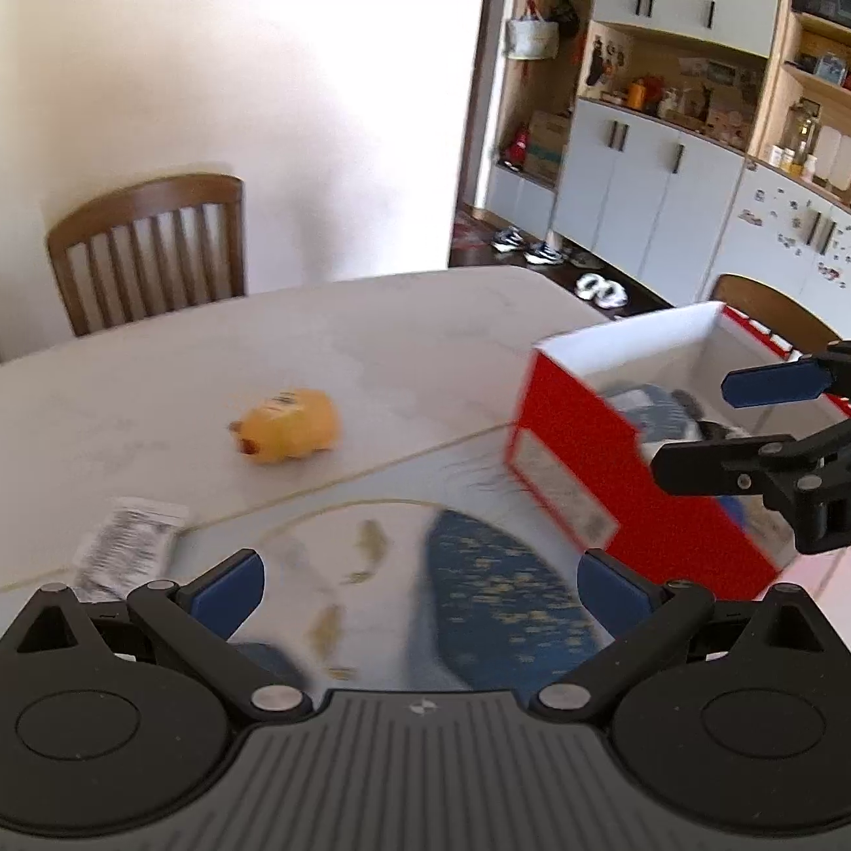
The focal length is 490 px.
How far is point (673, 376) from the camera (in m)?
0.455
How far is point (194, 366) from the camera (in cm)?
42.5
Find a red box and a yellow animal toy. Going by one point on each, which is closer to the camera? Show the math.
Red box: pixel (574, 450), depth ~ 29.8 cm
Yellow animal toy: pixel (297, 423), depth ~ 33.2 cm
Depths: 29.8 < 33.2
Closer: red box
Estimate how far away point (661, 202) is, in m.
1.816
